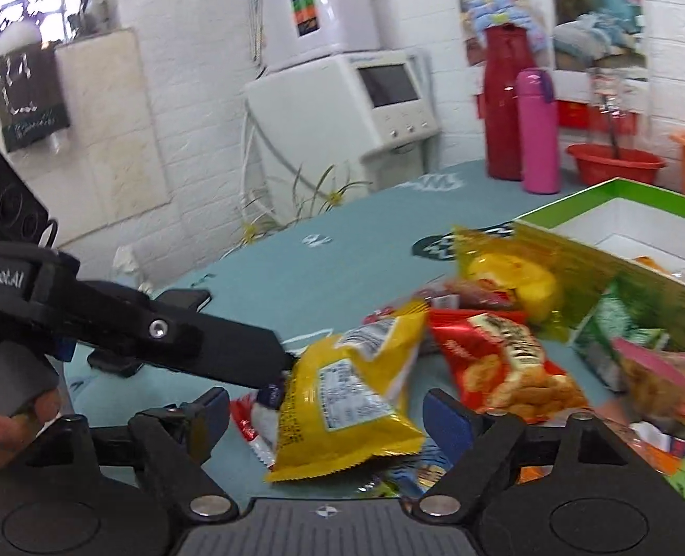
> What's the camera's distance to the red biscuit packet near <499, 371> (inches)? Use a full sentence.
From the viewpoint of this photo, the red biscuit packet near <499, 371> is 7.4 in away.
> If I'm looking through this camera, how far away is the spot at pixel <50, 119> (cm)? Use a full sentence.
From the lens, the spot at pixel <50, 119> is about 66.1 cm away.
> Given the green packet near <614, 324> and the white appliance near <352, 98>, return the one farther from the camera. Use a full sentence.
In terms of distance to the camera, between the green packet near <614, 324> and the white appliance near <352, 98> the larger belongs to the white appliance.
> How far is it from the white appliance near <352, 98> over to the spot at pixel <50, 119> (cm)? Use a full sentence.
Taking depth into account, the white appliance near <352, 98> and the spot at pixel <50, 119> are 69.9 cm apart.
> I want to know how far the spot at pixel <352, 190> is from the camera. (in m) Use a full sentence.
The camera sees the spot at pixel <352, 190> at a depth of 0.813 m.
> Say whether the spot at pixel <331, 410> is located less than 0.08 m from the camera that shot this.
no
